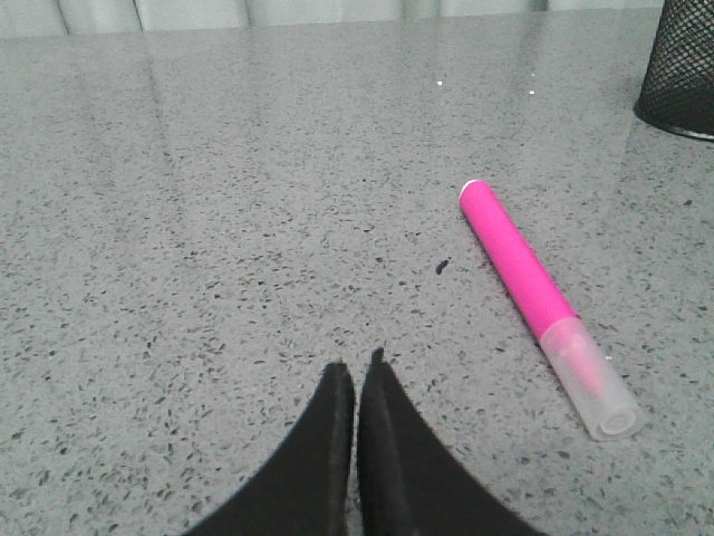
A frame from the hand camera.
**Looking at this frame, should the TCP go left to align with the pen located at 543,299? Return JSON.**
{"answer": false}

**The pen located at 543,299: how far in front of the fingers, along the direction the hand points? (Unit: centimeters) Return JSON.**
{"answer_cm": 6.8}

